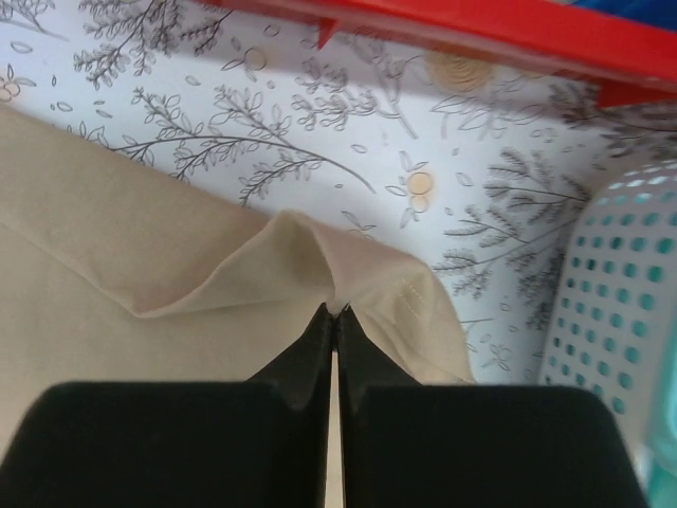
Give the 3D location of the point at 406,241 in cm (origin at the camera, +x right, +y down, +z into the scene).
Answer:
(3.4, -0.8, 20.9)

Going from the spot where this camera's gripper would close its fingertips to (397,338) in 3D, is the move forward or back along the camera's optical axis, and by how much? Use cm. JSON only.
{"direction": "forward", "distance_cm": 6.4}

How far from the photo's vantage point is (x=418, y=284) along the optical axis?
0.207 meters

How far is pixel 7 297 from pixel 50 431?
0.179 m

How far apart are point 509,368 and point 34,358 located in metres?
0.241

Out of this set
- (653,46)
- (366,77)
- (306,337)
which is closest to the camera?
(306,337)

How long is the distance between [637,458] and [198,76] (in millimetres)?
229

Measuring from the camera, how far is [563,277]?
0.224 meters

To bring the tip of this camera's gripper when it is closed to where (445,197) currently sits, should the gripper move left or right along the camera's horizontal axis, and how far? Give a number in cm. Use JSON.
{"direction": "right", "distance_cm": 5.5}

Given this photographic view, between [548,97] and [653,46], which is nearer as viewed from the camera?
[653,46]

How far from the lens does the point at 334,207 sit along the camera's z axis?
0.196 meters

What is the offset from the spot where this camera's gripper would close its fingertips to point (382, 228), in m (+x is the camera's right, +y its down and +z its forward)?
(0.023, -0.034, 0.055)

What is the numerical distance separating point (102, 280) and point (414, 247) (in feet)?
0.473

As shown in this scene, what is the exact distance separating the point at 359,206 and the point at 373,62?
0.065 meters

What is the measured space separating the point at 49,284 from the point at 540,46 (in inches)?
7.96

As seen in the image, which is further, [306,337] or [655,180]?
[655,180]

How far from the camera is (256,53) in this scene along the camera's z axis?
0.174 meters

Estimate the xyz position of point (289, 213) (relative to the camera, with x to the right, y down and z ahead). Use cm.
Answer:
(-2.1, -1.9, 17.7)

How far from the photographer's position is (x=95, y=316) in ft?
0.589

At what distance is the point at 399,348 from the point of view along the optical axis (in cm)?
21.4

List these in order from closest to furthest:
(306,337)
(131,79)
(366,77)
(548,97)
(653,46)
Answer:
(306,337), (653,46), (131,79), (366,77), (548,97)

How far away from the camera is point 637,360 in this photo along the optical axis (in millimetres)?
168

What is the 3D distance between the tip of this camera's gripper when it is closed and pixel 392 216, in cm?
7.4

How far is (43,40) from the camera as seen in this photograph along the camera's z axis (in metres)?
0.155

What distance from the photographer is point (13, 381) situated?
0.176 meters

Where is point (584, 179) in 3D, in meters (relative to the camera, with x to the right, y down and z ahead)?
(0.136, -0.044, 0.228)
